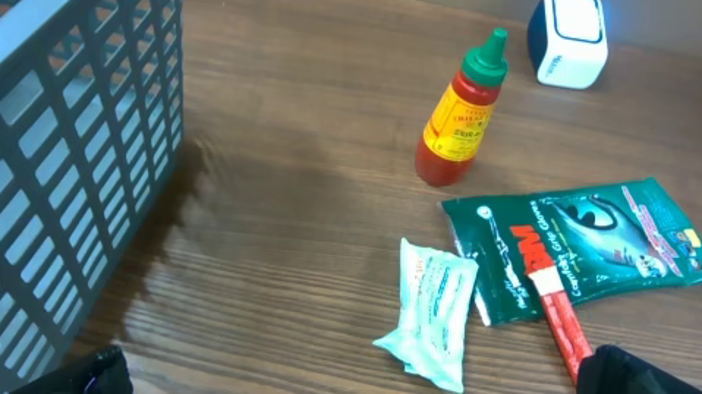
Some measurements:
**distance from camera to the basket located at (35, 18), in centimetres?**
About 18.8 cm from the camera.

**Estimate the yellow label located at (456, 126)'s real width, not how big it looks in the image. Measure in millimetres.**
Somewhere near 52 mm.

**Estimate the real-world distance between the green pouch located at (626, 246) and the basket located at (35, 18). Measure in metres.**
Around 0.535 m.

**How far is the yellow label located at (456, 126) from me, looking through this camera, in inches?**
That's 18.2 in.

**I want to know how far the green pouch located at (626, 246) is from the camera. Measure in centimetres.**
I'd say 50.6 cm.

